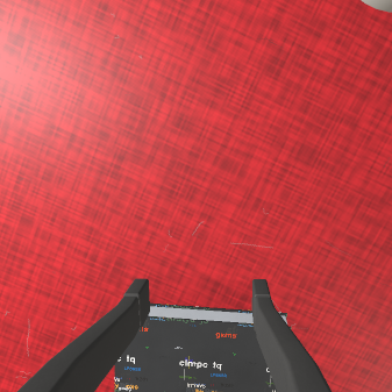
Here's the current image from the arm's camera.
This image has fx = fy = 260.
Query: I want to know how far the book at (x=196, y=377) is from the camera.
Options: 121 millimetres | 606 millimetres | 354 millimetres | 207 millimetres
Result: 207 millimetres
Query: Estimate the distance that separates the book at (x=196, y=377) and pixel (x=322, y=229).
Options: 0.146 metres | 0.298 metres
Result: 0.146 metres
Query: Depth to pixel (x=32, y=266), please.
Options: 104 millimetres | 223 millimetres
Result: 223 millimetres
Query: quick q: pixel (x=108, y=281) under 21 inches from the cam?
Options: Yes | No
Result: Yes
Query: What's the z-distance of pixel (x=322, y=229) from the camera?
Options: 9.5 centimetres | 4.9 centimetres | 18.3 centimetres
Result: 18.3 centimetres
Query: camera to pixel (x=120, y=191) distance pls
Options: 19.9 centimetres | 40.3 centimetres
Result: 19.9 centimetres
